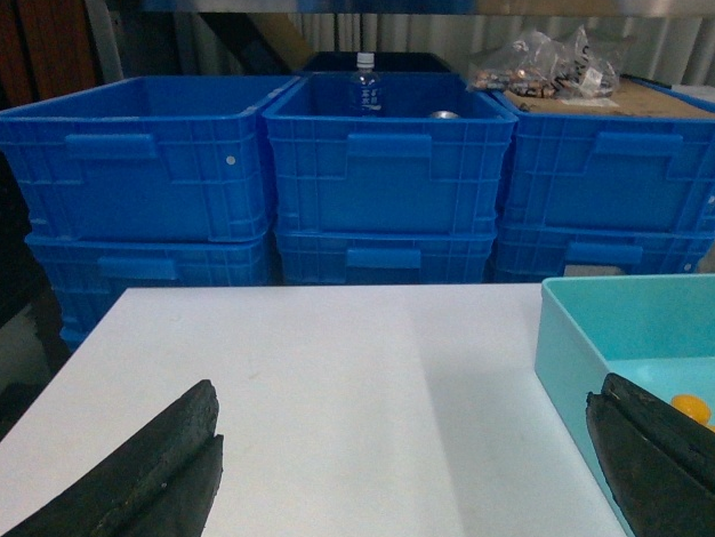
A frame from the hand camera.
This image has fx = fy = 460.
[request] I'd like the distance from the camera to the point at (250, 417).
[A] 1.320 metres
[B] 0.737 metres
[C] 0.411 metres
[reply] C
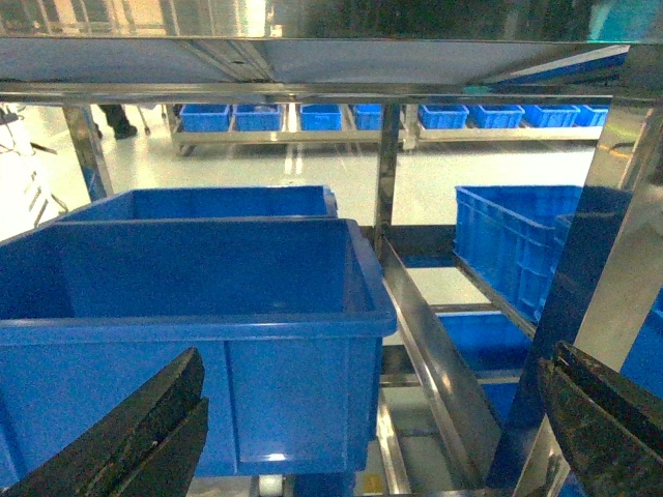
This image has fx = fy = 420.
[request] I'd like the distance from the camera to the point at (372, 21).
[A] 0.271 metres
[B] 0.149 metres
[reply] B
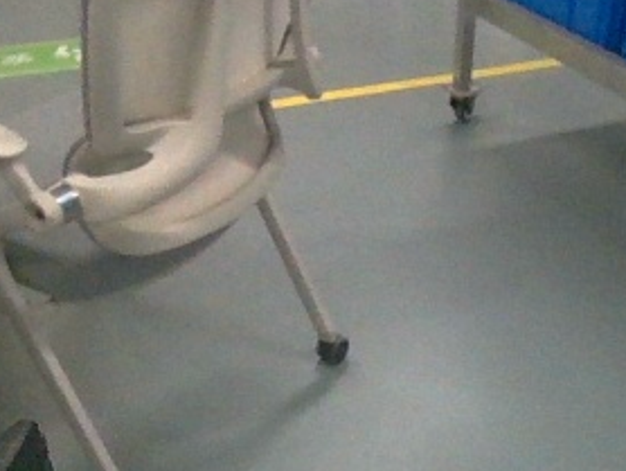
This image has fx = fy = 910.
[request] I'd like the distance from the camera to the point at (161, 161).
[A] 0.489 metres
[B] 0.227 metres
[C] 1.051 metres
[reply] C
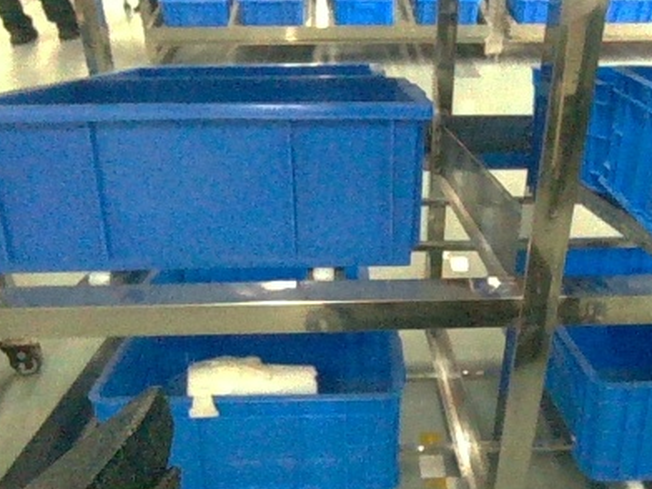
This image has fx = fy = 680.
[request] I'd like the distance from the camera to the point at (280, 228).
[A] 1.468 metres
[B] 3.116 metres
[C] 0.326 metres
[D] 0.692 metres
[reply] D
